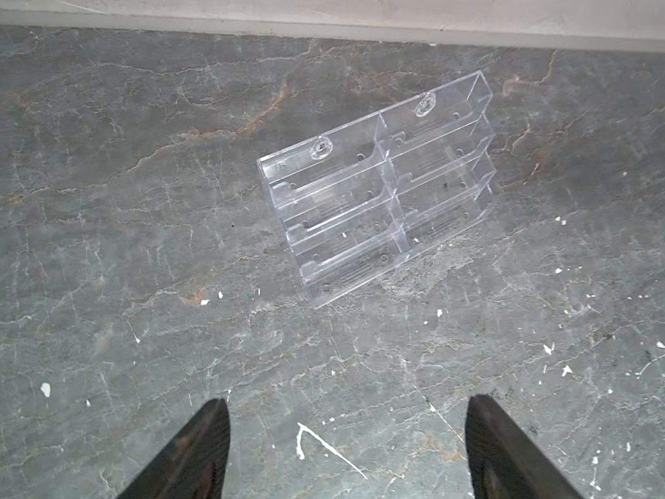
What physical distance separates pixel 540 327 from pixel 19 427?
44.9 cm

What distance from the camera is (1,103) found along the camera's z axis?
34.1 cm

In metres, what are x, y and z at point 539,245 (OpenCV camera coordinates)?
(0.218, -0.005, 0.363)

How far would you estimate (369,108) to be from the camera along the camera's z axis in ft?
1.232

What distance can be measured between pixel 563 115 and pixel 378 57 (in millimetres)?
230

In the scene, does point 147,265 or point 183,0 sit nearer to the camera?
point 147,265

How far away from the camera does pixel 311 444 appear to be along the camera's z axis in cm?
30.9

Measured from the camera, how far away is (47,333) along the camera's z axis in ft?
1.010

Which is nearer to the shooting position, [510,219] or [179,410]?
[179,410]

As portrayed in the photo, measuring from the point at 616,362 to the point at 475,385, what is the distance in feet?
0.492

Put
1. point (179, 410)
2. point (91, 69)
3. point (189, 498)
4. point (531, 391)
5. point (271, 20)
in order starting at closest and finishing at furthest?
point (189, 498) < point (179, 410) < point (531, 391) < point (91, 69) < point (271, 20)

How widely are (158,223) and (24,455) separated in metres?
0.186

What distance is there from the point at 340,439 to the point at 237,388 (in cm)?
9.5

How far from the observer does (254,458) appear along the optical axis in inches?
11.95

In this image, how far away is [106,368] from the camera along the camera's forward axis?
30.7 centimetres

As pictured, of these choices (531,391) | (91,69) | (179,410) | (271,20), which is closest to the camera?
(179,410)

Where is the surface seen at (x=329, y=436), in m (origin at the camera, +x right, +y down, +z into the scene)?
(-0.001, 0.145, 0.311)

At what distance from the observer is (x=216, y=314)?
0.322m

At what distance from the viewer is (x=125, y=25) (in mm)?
369

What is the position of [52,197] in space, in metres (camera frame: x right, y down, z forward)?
(-0.250, -0.045, 0.328)

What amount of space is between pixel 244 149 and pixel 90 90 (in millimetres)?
159

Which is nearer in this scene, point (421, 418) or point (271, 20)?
point (421, 418)

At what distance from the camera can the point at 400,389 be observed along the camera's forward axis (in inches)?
12.73
